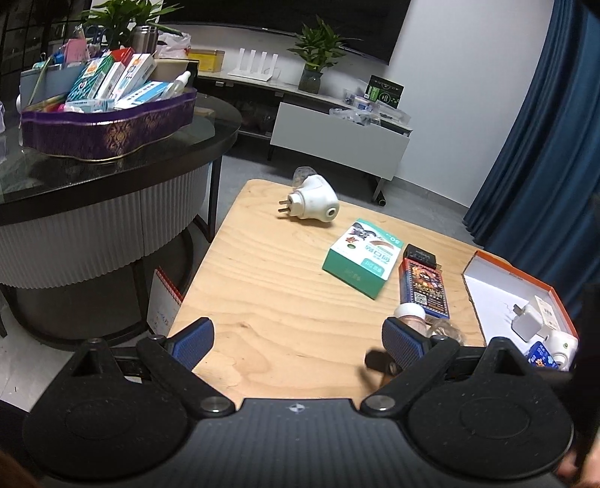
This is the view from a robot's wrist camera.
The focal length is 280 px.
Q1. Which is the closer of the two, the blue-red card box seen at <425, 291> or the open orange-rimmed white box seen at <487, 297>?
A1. the blue-red card box

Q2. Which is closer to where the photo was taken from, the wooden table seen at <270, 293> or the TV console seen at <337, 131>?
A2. the wooden table

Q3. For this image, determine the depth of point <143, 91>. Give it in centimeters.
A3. roughly 37 cm

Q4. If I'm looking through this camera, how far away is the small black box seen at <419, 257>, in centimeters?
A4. roughly 35 cm

